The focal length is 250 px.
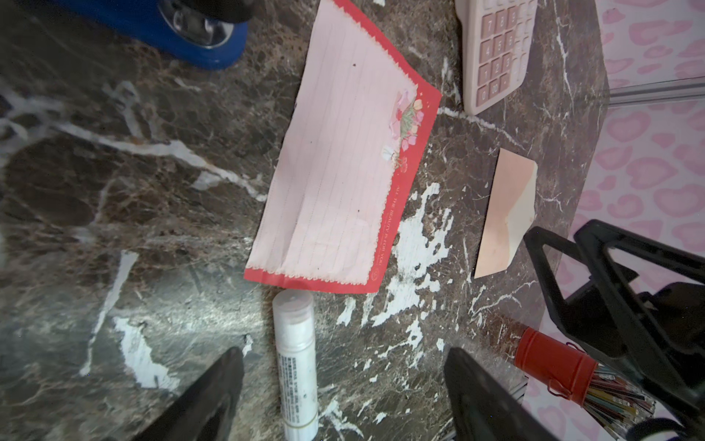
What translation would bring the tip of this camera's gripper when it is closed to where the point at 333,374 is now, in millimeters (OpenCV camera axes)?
(-7, 72, 116)

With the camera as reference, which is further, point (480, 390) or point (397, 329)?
point (397, 329)

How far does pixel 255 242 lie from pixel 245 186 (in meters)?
0.031

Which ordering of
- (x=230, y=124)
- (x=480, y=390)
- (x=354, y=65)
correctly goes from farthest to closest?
(x=354, y=65) > (x=230, y=124) > (x=480, y=390)

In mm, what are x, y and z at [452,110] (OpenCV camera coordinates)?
(105, -98, 235)

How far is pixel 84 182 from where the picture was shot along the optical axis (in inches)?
3.92

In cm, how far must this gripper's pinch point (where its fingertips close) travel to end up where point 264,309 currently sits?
8.2

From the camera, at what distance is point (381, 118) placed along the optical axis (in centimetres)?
18.2

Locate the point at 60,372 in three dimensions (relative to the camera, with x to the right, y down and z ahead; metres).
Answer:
(-0.122, 0.062, 0.106)

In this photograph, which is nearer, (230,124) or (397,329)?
(230,124)

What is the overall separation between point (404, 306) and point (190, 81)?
0.238 m

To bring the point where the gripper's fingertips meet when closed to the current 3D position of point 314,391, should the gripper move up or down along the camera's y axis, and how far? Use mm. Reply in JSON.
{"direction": "down", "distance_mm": 57}

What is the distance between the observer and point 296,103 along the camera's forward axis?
0.145m

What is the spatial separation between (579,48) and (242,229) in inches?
23.27

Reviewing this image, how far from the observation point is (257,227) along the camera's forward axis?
0.147m

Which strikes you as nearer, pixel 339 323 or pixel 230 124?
pixel 230 124

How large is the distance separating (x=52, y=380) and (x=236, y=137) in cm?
12.8

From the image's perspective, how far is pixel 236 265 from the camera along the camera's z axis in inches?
5.62

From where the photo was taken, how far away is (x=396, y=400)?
27.7cm

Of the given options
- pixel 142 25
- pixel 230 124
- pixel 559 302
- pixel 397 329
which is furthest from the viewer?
pixel 397 329

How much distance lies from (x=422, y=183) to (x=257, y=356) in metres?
0.187

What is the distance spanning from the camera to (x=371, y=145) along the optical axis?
0.181 metres

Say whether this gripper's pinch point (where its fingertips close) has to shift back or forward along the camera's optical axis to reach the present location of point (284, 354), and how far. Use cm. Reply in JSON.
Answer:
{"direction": "forward", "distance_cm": 5.7}

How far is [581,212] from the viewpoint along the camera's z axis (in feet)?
2.160

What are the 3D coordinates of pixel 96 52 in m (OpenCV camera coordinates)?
(-0.095, -0.060, 0.095)

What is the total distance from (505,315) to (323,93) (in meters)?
0.491

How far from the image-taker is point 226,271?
0.459 ft
